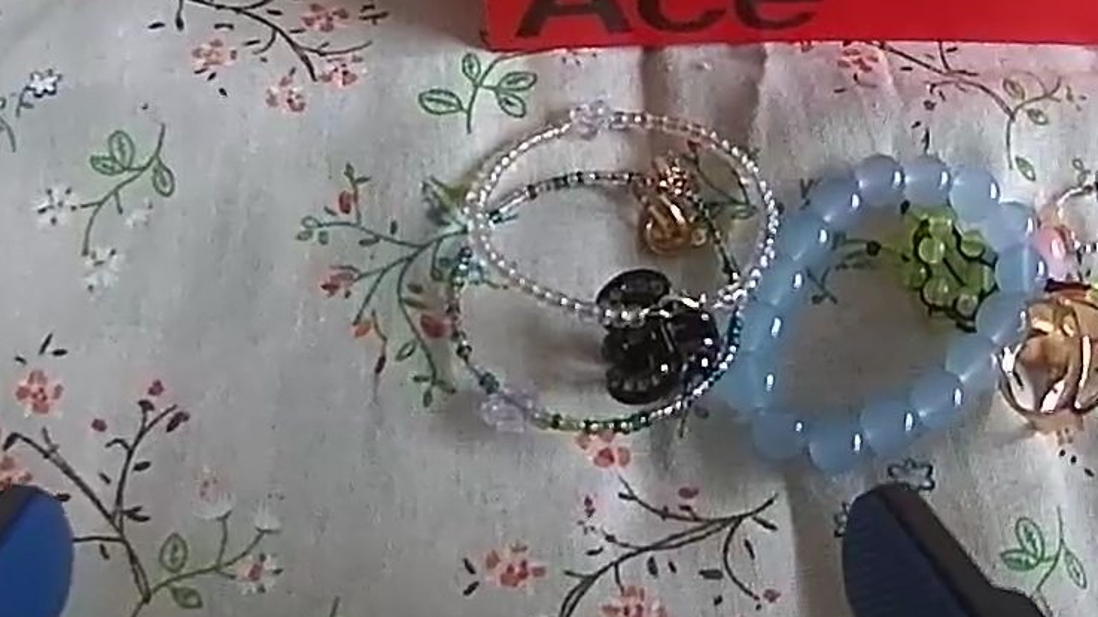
### What depth would a depth sensor at the camera report for the floral bedspread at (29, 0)? Answer in cm. No need to be exact. Spell it out.
twenty-three centimetres

### 5 centimetres of clearance, enough for the dark charm at (657, 356)? Yes or no?
yes

### Depth to the dark charm at (657, 356), please. Answer in cm. No need to be exact. Spell it out.
seventeen centimetres

